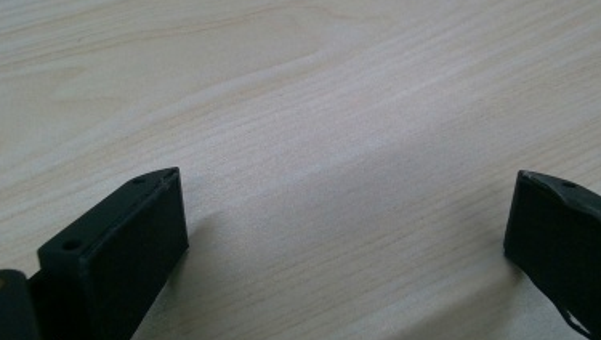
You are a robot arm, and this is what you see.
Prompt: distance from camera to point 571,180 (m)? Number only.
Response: 0.105

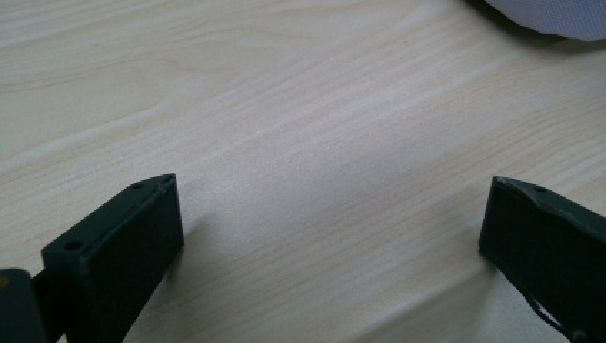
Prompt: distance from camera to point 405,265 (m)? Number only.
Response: 0.096

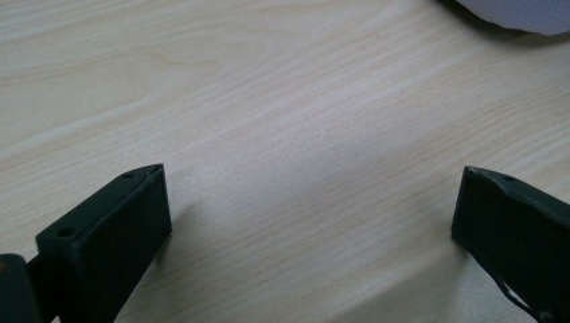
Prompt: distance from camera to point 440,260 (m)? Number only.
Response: 0.095

